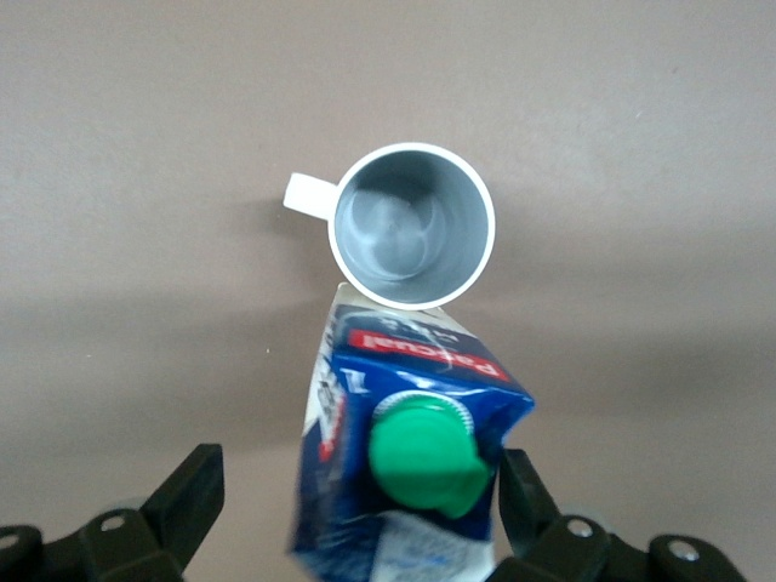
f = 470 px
The real width of the green cap at pixel 424,455 is roughly 30mm.
The distance from the camera to the green cap at pixel 424,455 is 134mm.
The z-distance from the camera to the cup at pixel 412,226 is 328mm.
